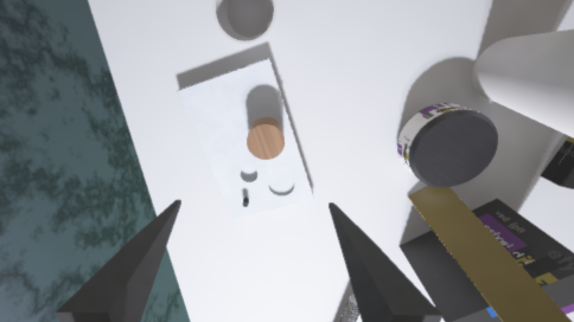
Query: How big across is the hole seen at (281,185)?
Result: 31 mm.
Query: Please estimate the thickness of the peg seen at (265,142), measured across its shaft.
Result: 38 mm.
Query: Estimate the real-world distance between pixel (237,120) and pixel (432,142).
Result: 195 mm.
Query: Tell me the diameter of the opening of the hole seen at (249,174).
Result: 21 mm.
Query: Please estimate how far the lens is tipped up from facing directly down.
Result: 26 degrees.
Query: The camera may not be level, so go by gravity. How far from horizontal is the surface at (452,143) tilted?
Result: 0 degrees.
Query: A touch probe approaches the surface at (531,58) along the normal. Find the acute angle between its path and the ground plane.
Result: 7 degrees.
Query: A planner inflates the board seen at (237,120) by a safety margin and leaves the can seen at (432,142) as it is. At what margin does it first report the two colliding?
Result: 104 mm.
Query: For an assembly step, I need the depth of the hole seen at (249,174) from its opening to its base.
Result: 7 mm.
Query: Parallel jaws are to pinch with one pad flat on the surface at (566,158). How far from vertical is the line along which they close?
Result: 90 degrees.
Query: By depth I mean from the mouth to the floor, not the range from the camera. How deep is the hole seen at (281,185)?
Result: 3 mm.
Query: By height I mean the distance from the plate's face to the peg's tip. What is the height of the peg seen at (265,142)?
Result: 24 mm.
